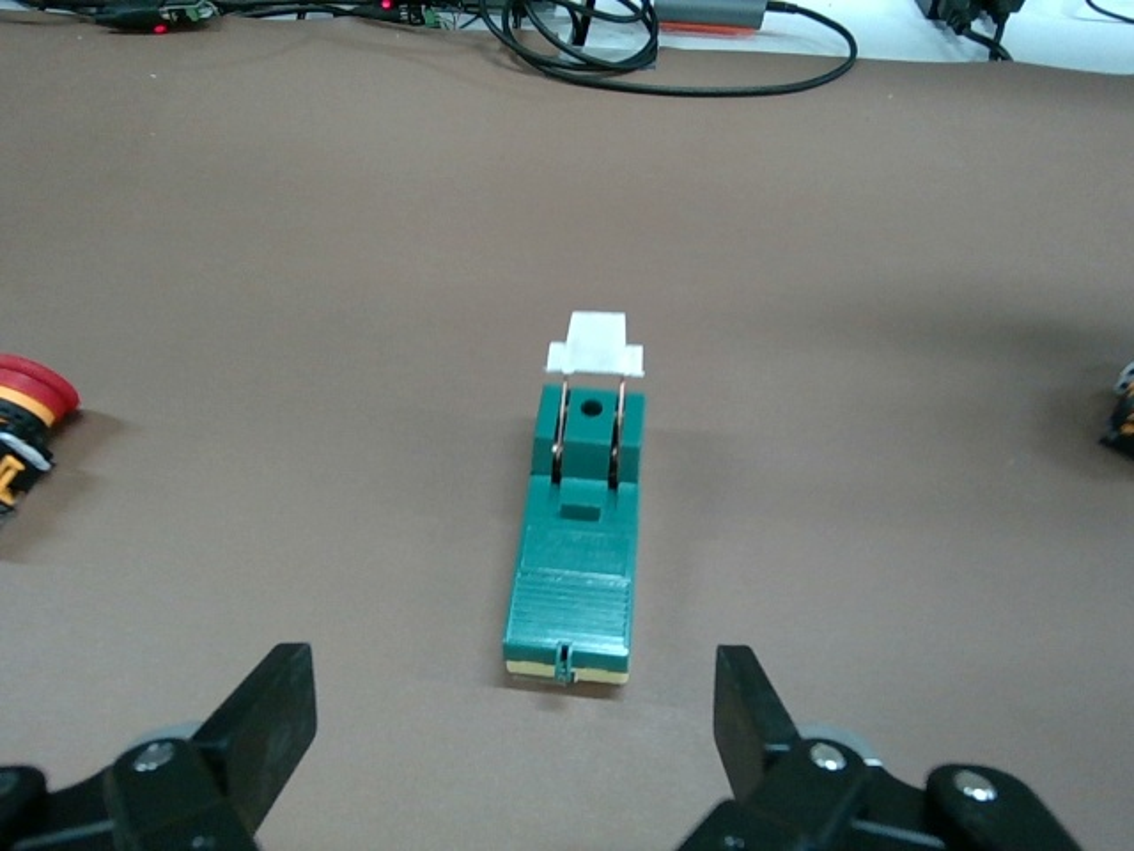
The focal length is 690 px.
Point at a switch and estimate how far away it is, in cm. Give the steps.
Location: (580, 530)
Edge pixels: (565, 683), (587, 313)
Size in the image = √((587 - 565)² + (683 - 313)²) = 371 px
Real size ≈ 14.0 cm
Depth = focal length · real size / size in the image = 690 · 14.0 / 371 = 26.0 cm
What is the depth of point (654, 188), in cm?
43.5
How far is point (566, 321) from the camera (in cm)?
36.1
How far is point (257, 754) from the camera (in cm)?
12.3
